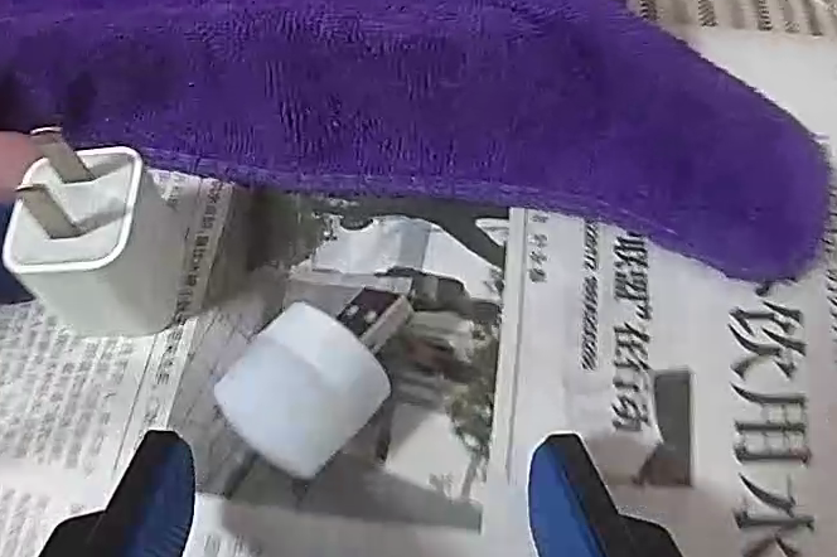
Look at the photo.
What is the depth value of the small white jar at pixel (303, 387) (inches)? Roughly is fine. Looks like 5 inches.
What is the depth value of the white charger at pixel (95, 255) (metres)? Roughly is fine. 0.13 metres.
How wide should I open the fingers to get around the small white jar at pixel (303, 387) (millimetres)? My estimate is 26 millimetres.
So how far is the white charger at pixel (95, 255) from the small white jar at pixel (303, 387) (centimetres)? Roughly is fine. It's about 4 centimetres.
